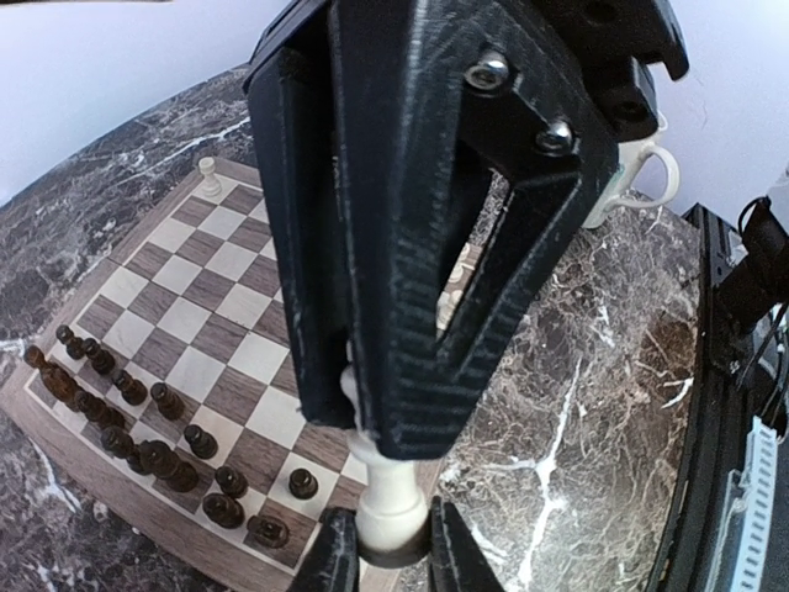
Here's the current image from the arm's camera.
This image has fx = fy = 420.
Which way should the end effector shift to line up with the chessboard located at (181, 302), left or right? left
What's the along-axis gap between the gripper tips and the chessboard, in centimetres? 18.3 centimeters
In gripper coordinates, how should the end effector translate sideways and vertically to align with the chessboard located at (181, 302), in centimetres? left 14.4 centimeters and down 2.6 centimeters
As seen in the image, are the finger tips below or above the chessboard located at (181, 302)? below
